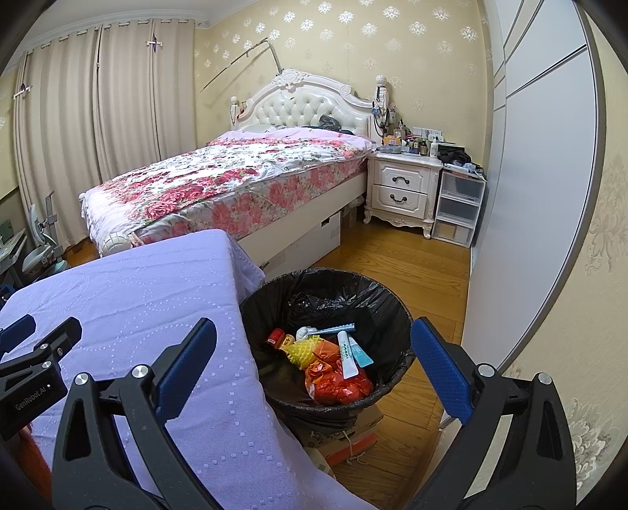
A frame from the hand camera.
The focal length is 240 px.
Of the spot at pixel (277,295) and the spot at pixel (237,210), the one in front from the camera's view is the spot at pixel (277,295).
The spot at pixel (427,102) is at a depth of 1.5m.
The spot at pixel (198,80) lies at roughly 2.4m from the camera.
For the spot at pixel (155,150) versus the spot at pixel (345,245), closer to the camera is the spot at pixel (345,245).
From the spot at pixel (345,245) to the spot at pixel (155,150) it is 2.6m.
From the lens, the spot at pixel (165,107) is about 2.2m away.
